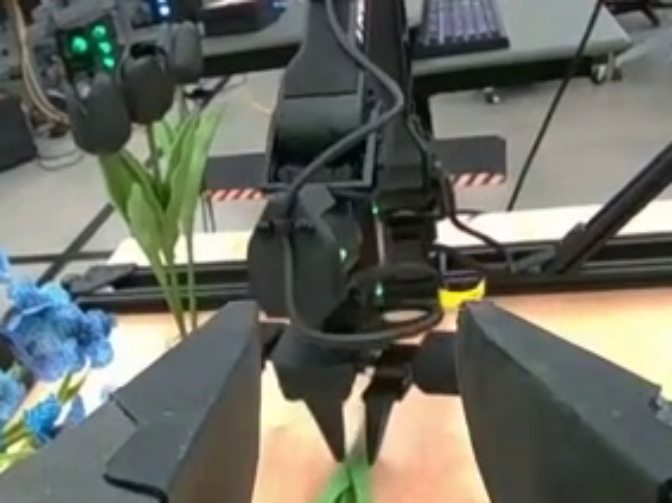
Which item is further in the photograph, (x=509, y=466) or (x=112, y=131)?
(x=112, y=131)

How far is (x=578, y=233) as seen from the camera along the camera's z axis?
0.76m

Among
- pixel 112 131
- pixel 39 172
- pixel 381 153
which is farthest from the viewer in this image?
pixel 39 172

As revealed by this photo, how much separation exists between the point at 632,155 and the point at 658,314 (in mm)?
2671

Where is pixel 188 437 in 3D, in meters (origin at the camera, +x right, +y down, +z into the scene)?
(-0.013, 0.016, 0.066)

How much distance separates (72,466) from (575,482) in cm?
4.6

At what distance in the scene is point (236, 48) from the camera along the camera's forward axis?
1.36 meters

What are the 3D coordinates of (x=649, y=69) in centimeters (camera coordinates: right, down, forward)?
(164.8, -96.3, 410.6)

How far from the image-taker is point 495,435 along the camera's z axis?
0.09m

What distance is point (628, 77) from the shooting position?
4050mm

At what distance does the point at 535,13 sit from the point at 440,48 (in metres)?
0.36

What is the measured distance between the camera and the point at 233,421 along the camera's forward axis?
82 mm

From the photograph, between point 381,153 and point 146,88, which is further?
point 381,153

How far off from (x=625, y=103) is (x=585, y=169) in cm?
78.6

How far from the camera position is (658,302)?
2.472ft

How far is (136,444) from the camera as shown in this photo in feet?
0.21

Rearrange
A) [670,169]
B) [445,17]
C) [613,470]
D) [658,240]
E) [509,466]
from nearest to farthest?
[613,470]
[509,466]
[670,169]
[658,240]
[445,17]

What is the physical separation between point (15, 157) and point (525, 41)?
3278 mm

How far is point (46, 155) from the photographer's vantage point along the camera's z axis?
13.587 ft

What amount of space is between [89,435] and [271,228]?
39.6 centimetres

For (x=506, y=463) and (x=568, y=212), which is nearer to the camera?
(x=506, y=463)

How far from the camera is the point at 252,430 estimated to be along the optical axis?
0.10 m

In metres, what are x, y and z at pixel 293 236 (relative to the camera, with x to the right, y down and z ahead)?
(-0.026, -0.010, 0.459)
